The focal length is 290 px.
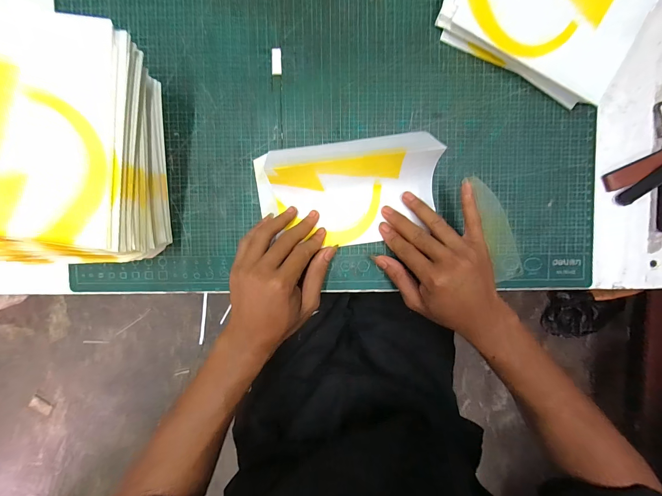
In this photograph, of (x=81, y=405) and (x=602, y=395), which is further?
(x=602, y=395)

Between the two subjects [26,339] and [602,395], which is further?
[602,395]

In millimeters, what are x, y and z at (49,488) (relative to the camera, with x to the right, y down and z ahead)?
(-1115, 951, 1151)

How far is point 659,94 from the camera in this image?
0.342 m

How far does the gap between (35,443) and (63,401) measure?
212 mm

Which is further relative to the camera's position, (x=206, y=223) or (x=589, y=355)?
(x=589, y=355)

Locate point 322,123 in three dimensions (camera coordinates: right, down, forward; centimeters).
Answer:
(-0.9, -14.0, 32.6)

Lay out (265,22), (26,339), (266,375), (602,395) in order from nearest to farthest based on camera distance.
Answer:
(265,22) → (266,375) → (26,339) → (602,395)

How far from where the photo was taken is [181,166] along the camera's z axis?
1.082 feet

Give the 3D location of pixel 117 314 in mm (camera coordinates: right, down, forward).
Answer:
(-766, 239, 1045)

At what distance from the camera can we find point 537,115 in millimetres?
333

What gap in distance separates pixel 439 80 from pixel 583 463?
16.91 inches

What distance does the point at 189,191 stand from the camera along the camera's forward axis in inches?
13.02

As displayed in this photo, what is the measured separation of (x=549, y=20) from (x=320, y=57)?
24.6 cm

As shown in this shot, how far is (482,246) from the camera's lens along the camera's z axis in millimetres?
296

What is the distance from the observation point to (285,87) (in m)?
0.326

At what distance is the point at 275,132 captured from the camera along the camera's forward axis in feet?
1.077

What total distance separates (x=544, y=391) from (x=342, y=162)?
0.306 metres

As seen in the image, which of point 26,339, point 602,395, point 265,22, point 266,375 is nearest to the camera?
point 265,22

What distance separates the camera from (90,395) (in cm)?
109.4

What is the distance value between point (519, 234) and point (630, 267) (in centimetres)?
14.0

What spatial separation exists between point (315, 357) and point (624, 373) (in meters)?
1.411

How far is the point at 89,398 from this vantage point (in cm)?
109.8
